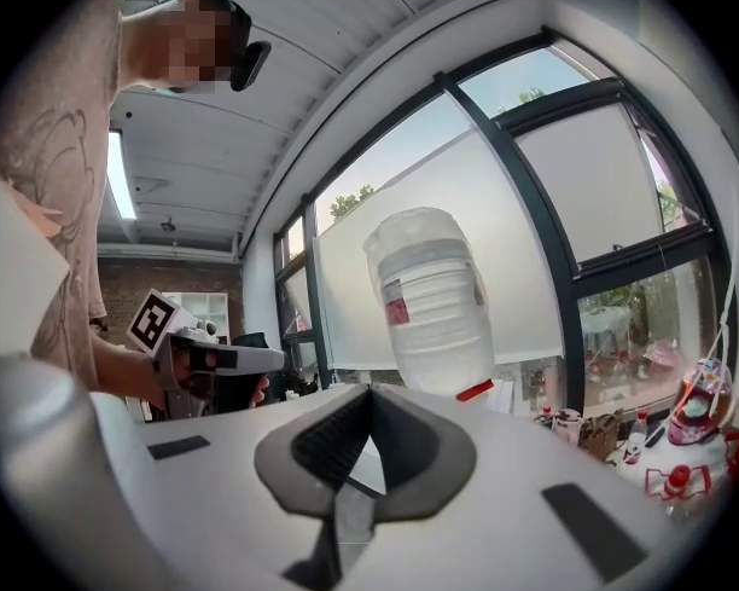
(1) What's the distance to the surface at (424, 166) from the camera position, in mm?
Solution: About 950 millimetres from the camera.
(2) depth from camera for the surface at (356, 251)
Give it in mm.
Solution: 1347 millimetres from the camera.
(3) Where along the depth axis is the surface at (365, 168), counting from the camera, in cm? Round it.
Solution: It's 130 centimetres away.
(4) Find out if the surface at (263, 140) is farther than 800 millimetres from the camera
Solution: Yes
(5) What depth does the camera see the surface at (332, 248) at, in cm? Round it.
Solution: Close to 155 centimetres.
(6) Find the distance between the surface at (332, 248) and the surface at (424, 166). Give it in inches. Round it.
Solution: 38 inches or so.
